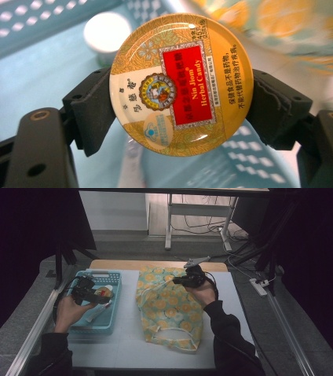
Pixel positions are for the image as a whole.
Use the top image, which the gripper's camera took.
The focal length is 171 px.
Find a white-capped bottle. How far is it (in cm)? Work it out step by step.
Pixel: (107, 32)
Endpoints: (94, 51), (117, 13)
Size in pixels = sqrt((117 - 94)^2 + (51 - 13)^2) = 44 px
True size ≈ 4.1 cm
Depth = focal length * true size / size in pixels = 171 * 4.1 / 44 = 15.9 cm
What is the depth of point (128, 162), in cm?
17.8
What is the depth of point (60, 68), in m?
0.19
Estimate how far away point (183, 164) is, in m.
0.19
